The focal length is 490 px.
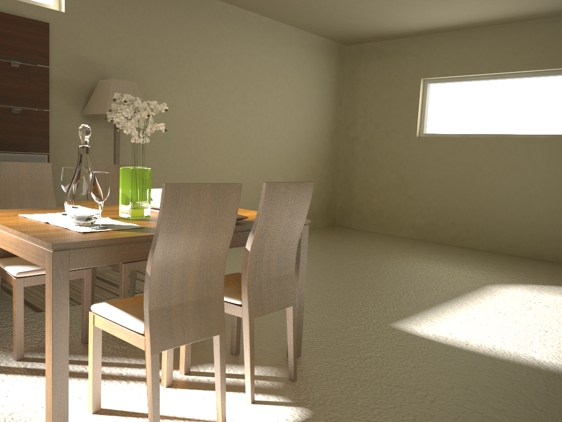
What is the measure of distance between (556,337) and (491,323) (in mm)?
418

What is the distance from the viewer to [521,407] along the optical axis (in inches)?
91.8

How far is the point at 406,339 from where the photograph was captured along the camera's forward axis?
315 cm

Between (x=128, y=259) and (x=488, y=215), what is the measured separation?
19.0ft

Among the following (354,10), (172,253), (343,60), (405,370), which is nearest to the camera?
(172,253)

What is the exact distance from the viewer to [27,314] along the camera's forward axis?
3237 millimetres

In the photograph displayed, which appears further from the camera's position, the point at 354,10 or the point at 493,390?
the point at 354,10

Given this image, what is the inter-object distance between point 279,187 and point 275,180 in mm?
4949

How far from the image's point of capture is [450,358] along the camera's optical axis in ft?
9.44

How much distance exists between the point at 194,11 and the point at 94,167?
3.25m

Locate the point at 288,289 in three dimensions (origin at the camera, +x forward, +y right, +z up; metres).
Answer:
(2.43, 0.04, -0.39)

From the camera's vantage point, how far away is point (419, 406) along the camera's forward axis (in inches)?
90.0

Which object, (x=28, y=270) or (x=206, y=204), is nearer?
(x=206, y=204)

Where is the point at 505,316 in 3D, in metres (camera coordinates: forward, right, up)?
(3.75, 1.73, -0.81)

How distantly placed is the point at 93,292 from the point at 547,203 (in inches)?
214

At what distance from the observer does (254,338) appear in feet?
9.96

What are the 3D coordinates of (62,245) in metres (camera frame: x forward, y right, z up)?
(1.70, -0.77, -0.12)

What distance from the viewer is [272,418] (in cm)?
211

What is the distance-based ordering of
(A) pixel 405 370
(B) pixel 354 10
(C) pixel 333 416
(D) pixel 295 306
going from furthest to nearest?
(B) pixel 354 10 > (A) pixel 405 370 > (D) pixel 295 306 > (C) pixel 333 416

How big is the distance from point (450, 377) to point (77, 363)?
78.0 inches

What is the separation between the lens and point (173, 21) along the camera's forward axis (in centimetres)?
556

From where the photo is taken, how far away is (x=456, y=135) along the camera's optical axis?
273 inches

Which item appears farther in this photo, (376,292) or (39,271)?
(376,292)
